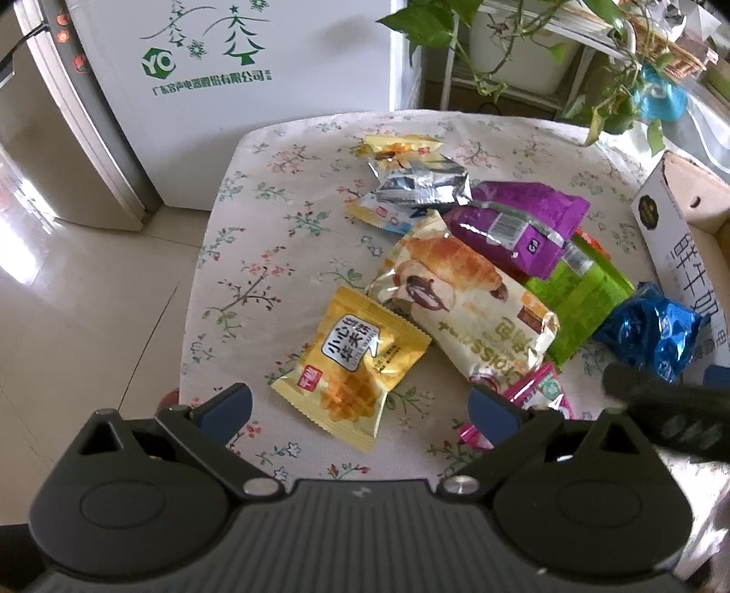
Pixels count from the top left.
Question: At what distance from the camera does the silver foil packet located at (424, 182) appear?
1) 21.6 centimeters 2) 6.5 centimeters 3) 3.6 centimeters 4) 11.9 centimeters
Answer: 1)

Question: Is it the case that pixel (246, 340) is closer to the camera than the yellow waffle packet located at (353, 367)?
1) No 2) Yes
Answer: 1)

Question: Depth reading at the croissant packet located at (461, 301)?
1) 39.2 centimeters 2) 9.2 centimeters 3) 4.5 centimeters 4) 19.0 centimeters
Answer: 4)

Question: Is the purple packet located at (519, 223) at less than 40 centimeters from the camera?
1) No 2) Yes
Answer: 2)

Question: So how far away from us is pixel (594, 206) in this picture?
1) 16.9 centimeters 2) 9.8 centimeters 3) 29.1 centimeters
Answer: 3)

